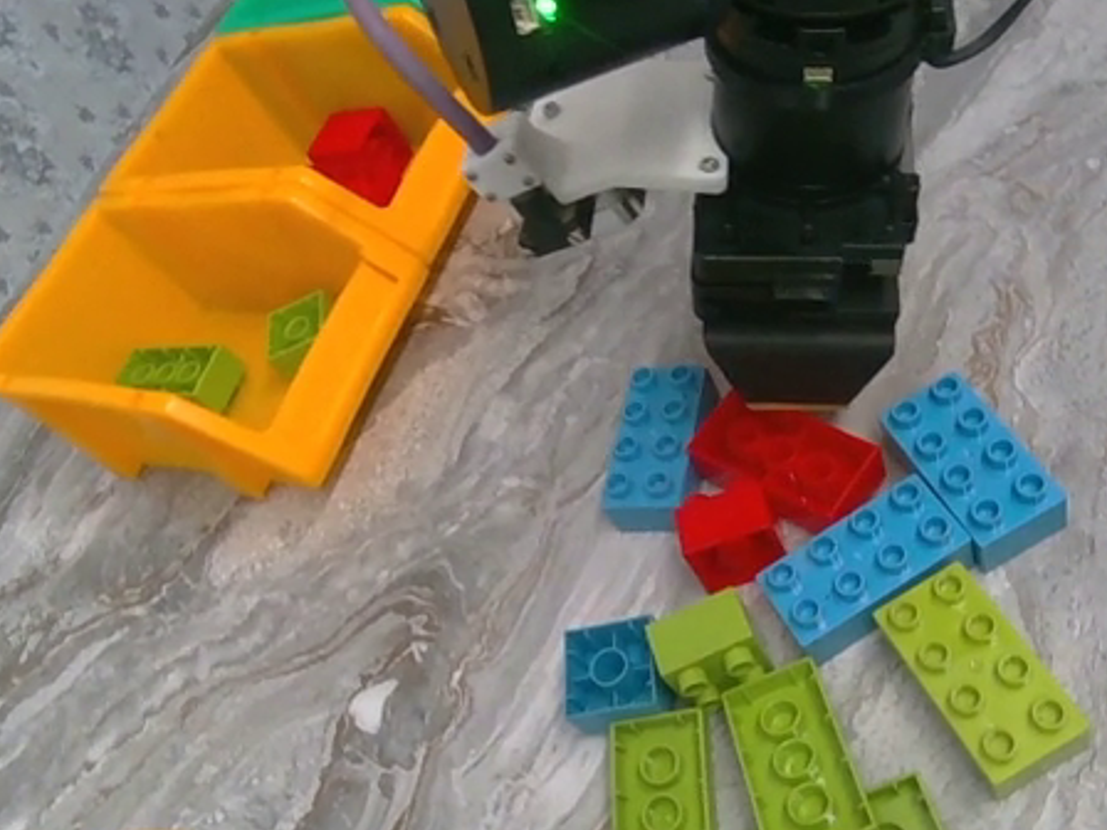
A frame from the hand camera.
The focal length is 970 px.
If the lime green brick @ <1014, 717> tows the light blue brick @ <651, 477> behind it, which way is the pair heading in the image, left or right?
right
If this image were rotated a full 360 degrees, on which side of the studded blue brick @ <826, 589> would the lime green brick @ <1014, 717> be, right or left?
right
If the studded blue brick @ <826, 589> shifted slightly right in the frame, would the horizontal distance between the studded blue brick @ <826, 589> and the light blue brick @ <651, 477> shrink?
no
